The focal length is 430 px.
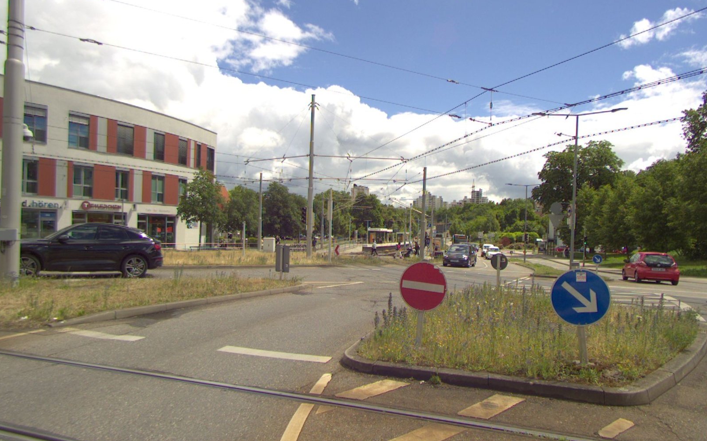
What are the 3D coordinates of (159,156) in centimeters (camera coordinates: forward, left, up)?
(4217, 1921, 610)

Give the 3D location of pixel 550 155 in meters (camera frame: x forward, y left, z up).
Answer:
(73.43, -32.55, 10.31)

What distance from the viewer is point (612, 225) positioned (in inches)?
1873

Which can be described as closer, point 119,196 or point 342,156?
point 342,156

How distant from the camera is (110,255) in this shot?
12.9 metres

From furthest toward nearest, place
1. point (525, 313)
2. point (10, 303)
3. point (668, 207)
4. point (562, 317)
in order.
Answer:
point (668, 207) > point (10, 303) > point (525, 313) > point (562, 317)

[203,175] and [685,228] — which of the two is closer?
[685,228]

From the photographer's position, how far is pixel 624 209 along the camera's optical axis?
4076 centimetres

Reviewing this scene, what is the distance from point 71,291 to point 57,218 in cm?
3024

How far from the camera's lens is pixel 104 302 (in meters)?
7.36

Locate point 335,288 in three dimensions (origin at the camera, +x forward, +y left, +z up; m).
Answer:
(13.02, 0.57, -1.97)

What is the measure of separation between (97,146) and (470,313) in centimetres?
3889

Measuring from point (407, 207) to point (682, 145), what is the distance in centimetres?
3020

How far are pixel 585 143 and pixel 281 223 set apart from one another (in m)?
53.9

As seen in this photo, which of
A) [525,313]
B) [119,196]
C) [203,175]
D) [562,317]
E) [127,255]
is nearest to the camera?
[562,317]

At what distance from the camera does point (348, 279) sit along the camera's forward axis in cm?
1594

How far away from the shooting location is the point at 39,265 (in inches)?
466

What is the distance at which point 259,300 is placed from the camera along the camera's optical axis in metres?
10.0

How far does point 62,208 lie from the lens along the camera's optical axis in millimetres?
34522

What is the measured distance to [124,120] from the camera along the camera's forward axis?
38687mm

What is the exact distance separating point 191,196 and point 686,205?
39.8 metres

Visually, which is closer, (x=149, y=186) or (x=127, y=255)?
(x=127, y=255)

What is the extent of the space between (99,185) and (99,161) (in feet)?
6.49
